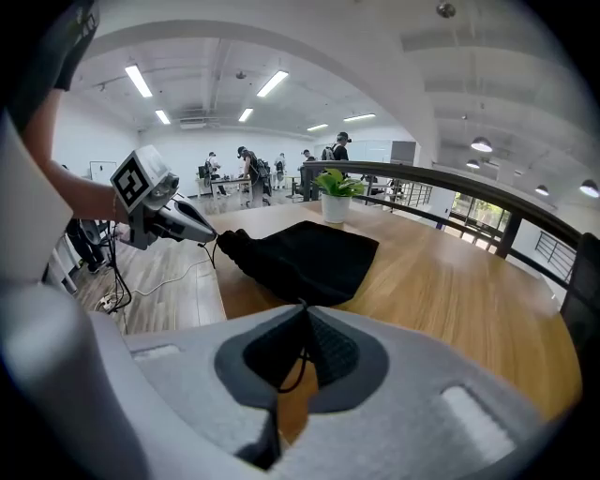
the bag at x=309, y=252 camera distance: 30.1 cm
